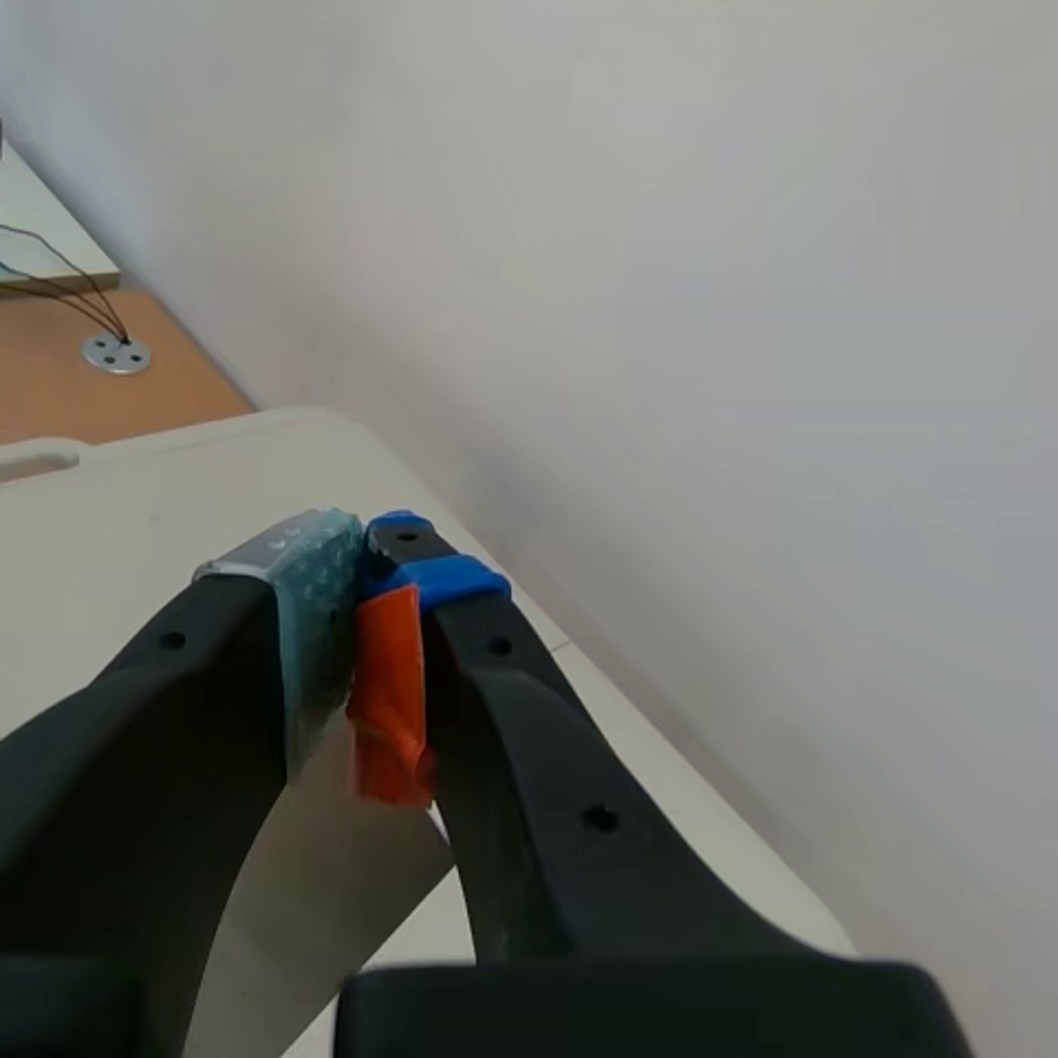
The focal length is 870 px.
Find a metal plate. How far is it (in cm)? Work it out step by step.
Position in the image: (120, 358)
Opposite edges: (84, 353), (148, 353)
Size in pixels = 148 - 84 = 64 px
Actual size ≈ 6.8 cm
Distance from the camera = focal length × actual size / size in pixels = 870 × 6.8 / 64 = 92.4 cm
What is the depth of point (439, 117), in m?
0.704
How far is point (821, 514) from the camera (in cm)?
58.2
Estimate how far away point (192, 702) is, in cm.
8.5
